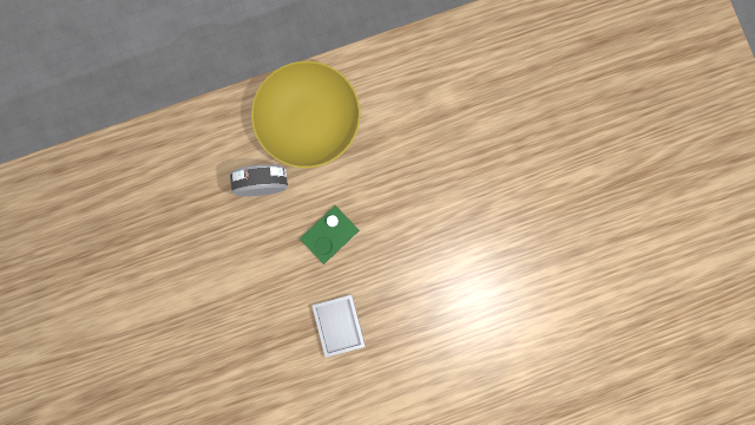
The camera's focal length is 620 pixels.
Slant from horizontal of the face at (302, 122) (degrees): 0
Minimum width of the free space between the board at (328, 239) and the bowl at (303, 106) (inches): 3
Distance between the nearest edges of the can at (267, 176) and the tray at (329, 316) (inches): 7
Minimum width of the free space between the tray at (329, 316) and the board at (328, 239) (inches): 2
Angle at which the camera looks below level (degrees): 85
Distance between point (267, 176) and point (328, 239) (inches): 6
